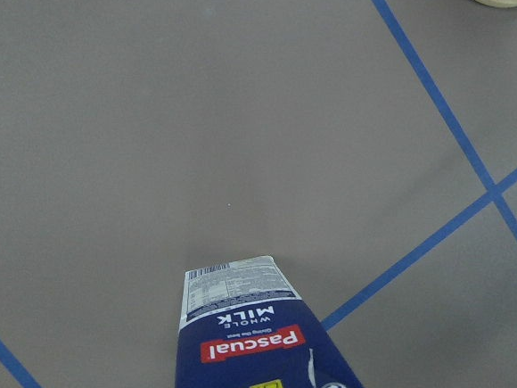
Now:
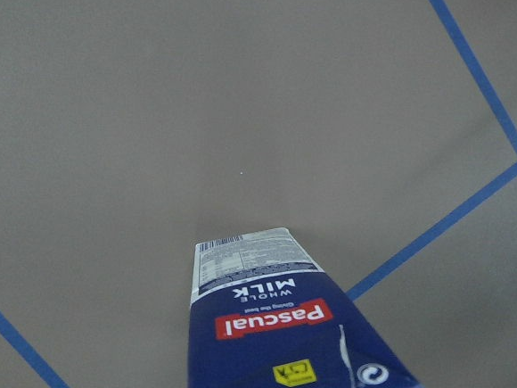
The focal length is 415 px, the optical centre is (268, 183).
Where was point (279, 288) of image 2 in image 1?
[259, 315]
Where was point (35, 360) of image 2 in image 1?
[29, 385]
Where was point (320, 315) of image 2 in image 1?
[294, 339]
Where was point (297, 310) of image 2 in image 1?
[274, 336]
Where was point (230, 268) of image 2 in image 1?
[216, 295]
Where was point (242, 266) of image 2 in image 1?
[227, 294]
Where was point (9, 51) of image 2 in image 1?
[14, 93]
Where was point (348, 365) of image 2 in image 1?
[314, 384]
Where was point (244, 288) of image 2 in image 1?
[228, 315]
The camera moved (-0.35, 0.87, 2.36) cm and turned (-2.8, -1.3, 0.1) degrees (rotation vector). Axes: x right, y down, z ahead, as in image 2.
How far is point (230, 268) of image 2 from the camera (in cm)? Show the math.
Match in image 1: (216, 295)
Lens distortion: small
Without the rotation = (216, 295) rotated by (2.8, 1.3, -0.1) degrees = (226, 273)
Disparity in y = 273 - 268 = 5 px, too small to triangulate
Depth by eye: about 23.7 cm
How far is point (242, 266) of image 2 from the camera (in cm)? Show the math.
Match in image 1: (227, 294)
Lens distortion: small
Without the rotation = (227, 294) rotated by (2.8, 1.3, -0.1) degrees = (237, 272)
Disparity in y = 272 - 266 = 6 px, too small to triangulate
Depth by eye: about 23.6 cm
